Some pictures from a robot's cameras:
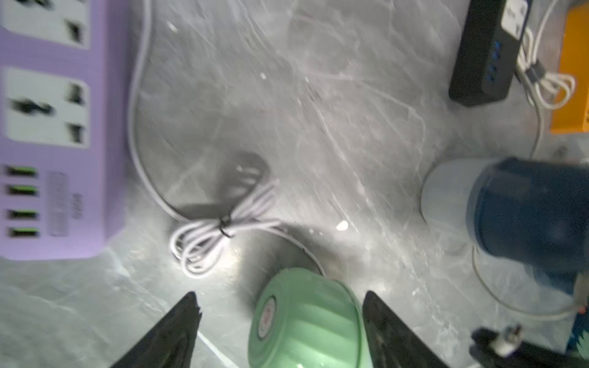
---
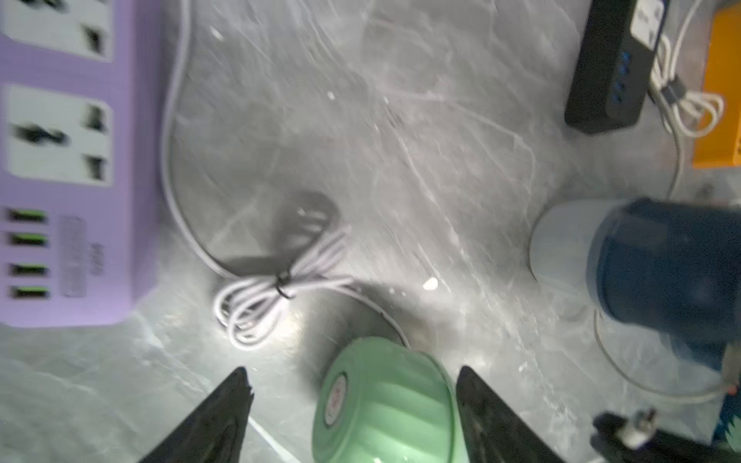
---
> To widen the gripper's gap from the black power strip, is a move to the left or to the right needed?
left
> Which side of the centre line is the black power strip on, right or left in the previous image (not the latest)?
right
